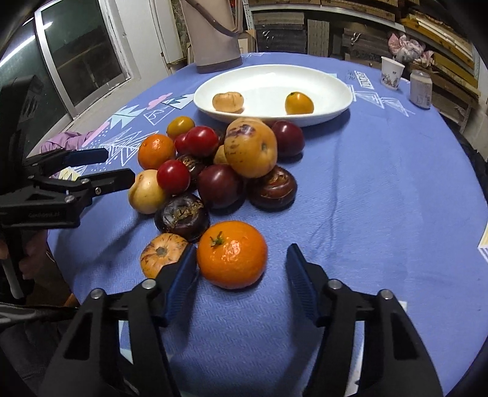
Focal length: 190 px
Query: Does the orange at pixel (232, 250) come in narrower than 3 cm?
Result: No
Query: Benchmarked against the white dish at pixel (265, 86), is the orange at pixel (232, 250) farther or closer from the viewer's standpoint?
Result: Closer
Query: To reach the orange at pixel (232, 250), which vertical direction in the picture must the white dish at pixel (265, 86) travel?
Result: Down
